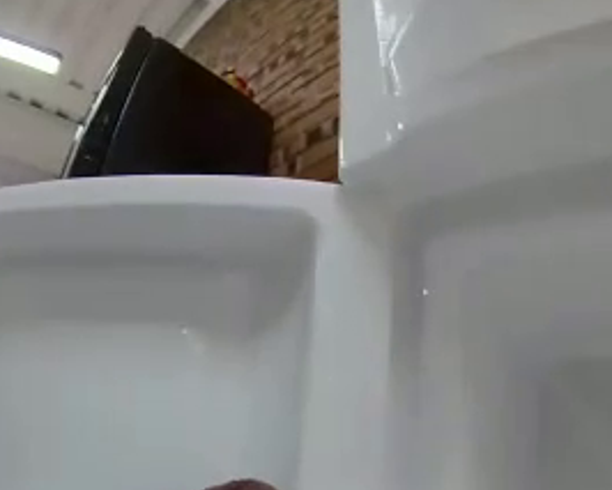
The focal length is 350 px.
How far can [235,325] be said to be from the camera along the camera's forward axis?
0.519ft

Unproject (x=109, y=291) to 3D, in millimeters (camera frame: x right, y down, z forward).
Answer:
(-98, 18, 160)

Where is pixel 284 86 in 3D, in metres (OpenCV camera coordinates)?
(-0.058, -0.491, 1.114)

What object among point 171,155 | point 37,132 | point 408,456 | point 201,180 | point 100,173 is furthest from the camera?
point 37,132

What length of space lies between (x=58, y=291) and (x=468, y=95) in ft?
0.648

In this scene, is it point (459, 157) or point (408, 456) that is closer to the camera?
point (408, 456)

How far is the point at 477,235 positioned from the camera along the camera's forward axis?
5.48 inches

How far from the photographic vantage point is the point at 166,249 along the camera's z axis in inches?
6.44

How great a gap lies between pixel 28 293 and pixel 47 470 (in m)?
0.095

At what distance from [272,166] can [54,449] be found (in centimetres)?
88.4

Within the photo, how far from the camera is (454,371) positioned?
12.2cm

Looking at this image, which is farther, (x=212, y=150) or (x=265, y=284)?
(x=212, y=150)

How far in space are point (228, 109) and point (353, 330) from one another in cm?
84.4

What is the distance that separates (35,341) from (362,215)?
0.170m

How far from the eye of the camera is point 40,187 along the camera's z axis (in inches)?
5.51

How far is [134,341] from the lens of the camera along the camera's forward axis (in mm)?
150

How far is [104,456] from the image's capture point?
123 mm

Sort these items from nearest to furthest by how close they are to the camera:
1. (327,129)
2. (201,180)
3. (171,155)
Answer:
1. (201,180)
2. (171,155)
3. (327,129)

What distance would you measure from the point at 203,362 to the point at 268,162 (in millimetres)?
831

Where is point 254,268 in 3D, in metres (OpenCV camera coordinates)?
(-0.024, 0.010, 0.165)

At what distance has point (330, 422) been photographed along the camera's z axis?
0.354ft

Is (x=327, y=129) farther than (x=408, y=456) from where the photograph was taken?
Yes

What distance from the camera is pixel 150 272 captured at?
166 mm
